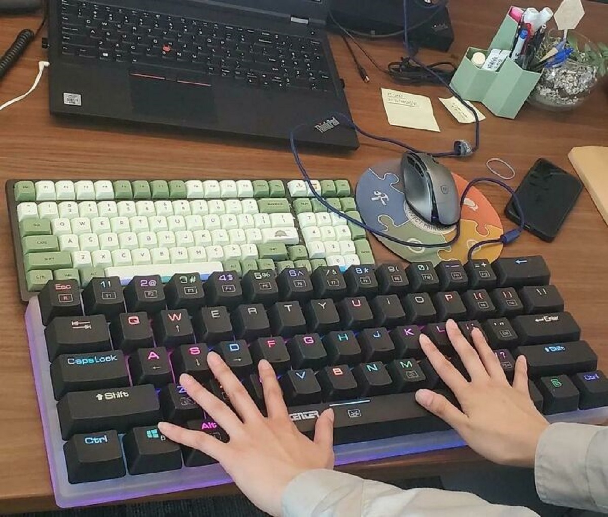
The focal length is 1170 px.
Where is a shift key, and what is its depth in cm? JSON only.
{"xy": [108, 409], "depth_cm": 104.3}
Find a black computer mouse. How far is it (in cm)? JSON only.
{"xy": [429, 189], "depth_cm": 133.1}
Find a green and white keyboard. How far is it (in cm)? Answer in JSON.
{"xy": [179, 228], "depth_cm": 120.8}
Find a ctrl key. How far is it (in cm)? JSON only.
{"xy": [93, 458], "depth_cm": 101.7}
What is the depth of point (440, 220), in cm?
133.1
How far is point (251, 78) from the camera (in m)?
1.397
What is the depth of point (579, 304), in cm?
135.5
